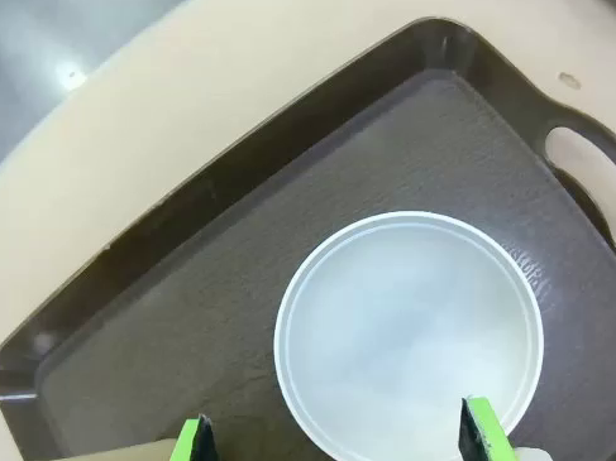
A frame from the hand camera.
> Tell me the distance between the camera and pixel <444, 230>. Answer in a sentence.
The depth is 19.2 cm.
> Please verify whether the lens is less than 10 cm from pixel <421, 255>.
no
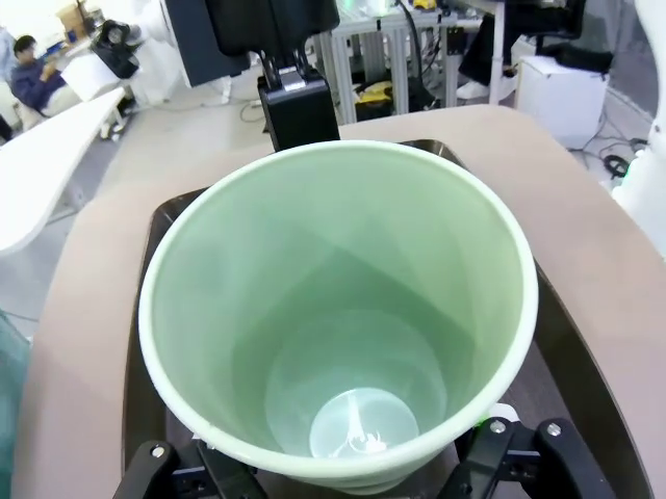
> Tell me the distance between the camera and pixel <36, 174>. Answer in a sentence.
The depth is 57.5 cm.
> Please verify whether the lens is less than 440 cm from pixel <616, 126>.
yes
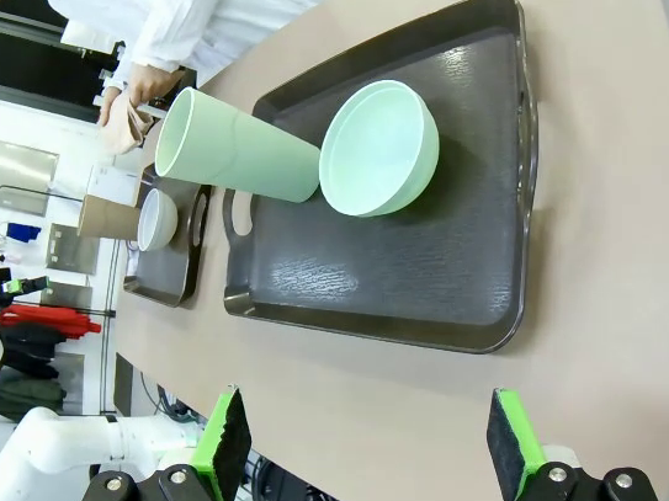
> Tell me the distance between the camera and pixel <386, 282>. Answer in a sentence.
The depth is 38.1 cm.
> Please verify whether the lens is less than 60 cm from pixel <69, 436>.
no
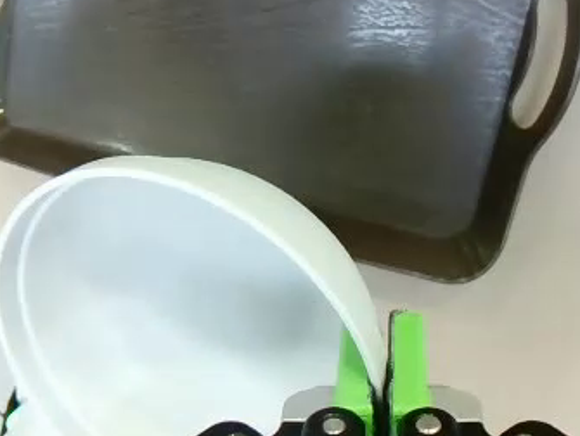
> Tell me the distance between the camera and pixel <528, 398>. Answer in a sentence.
The depth is 41.0 cm.
> Please verify whether the lens is less than 20 cm from pixel <392, 26>.
no
